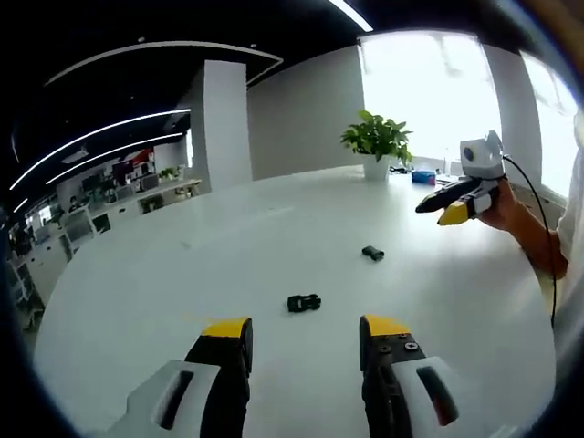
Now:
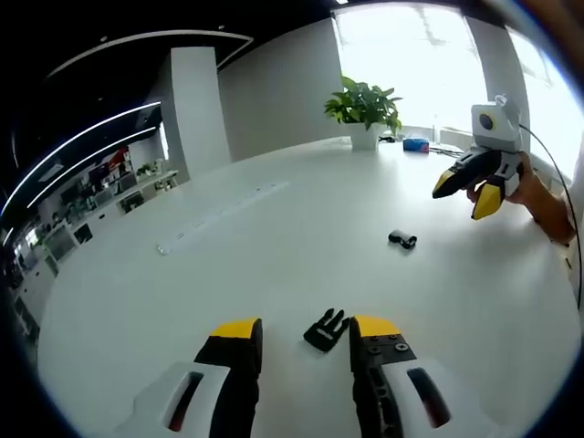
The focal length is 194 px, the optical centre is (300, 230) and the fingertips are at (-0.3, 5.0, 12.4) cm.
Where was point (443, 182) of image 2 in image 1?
[425, 200]
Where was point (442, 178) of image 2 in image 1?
[425, 198]
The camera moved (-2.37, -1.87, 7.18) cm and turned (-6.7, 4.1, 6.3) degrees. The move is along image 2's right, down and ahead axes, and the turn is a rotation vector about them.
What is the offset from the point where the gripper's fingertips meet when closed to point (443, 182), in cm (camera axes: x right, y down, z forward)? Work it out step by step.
In image 1: (425, 200)
Lens distortion: too large to triangulate
Estimated depth ≈ 21.1 cm
Right of the camera ≈ 20.0 cm
Down from the camera ≈ -6.8 cm
From the fingertips = (right, down, depth) - fingertips = (20.0, -6.8, 21.1) - (-0.3, 5.0, 12.4) = (20.3, -11.8, 8.7) cm
If I closed now, would that point be between the fingertips? no
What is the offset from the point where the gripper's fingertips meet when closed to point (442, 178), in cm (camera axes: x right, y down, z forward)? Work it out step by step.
In image 1: (425, 198)
Lens distortion: too large to triangulate
Estimated depth ≈ 21.5 cm
Right of the camera ≈ 20.3 cm
Down from the camera ≈ -7.5 cm
From the fingertips = (right, down, depth) - fingertips = (20.3, -7.5, 21.5) - (-0.3, 5.0, 12.4) = (20.6, -12.5, 9.1) cm
If I closed now, would that point be between the fingertips? no
